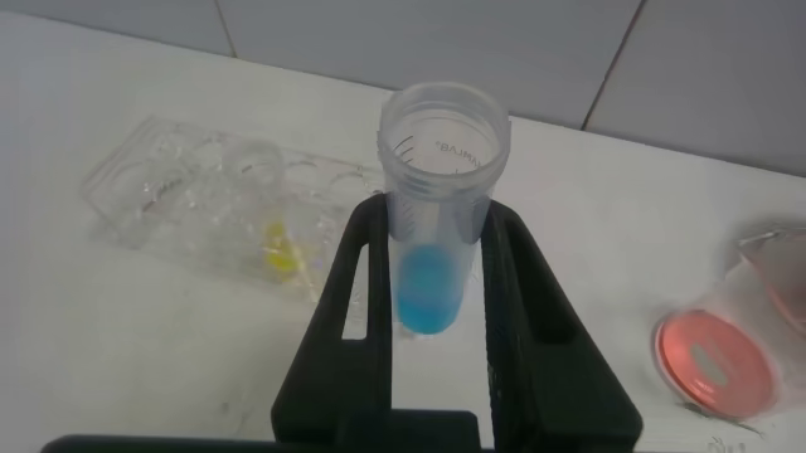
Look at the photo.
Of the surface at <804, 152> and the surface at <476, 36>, the surface at <476, 36> is higher.
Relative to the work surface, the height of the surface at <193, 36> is 2.2 cm.
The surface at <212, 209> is 1.5 cm above the work surface.
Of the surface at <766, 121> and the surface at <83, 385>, the surface at <766, 121> is higher.
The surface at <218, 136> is 0.0 cm above the work surface.
